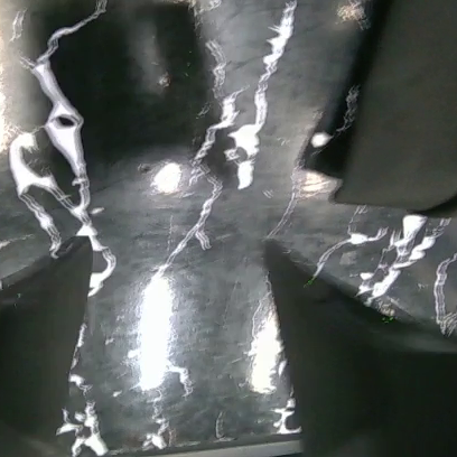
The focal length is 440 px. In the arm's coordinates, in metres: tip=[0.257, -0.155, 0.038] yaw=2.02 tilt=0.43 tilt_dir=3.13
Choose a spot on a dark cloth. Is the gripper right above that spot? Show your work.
Dark cloth: at (432, 126)
Going straight down, the gripper lands at: (164, 208)
Gap right in the image ≈ 0.092 m
Gap up in the image ≈ 0.038 m
Image right, in the arm's axes = (cos(yaw), sin(yaw)) = (cos(2.02), sin(2.02)) = (-0.434, 0.901)
Image up, in the arm's axes = (-sin(yaw), cos(yaw)) = (-0.901, -0.434)
Move = gap right * image right + gap up * image up = 0.092 * (-0.434, 0.901) + 0.038 * (-0.901, -0.434) = (-0.074, 0.066) m
New position = tip + move = (0.257, -0.155) + (-0.074, 0.066) = (0.183, -0.089) m
Length of the move = sqrt((-0.074)^2 + 0.066^2) = 0.099 m
Lined up (within 0.02 m)? 0.099 >= 0.02, so no
